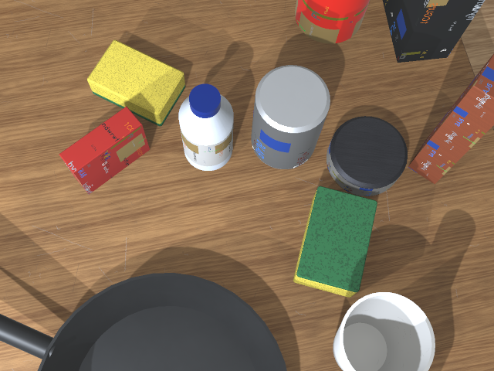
Operator: I need to know which is nearer the camera, the bottle seen at <207, 127> or pixel <313, 158>.
Robot: The bottle seen at <207, 127> is closer.
Operator: In this picture, how far from the camera is the cup seen at <384, 335>? Roughly is fine.
Robot: Looks like 629 mm.
Operator: How far back from the lens is the sponge seen at <137, 83>? Roughly is fine.
Robot: Around 684 mm.
Operator: At what distance from the camera does pixel <189, 246> appear? Roughly is fine.
Robot: 661 mm or so.
Operator: I'd like to know which is nearer the camera: pixel <322, 226> or pixel <478, 20>.
Robot: Pixel <322, 226> is in front.
Operator: Estimate depth: pixel <238, 188>. Roughly is fine.
Robot: The camera is 684 mm from pixel <238, 188>.
Operator: Depth check: is pixel <99, 53> in front of pixel <257, 319> from the camera's point of view? (Y/N)
Robot: N.
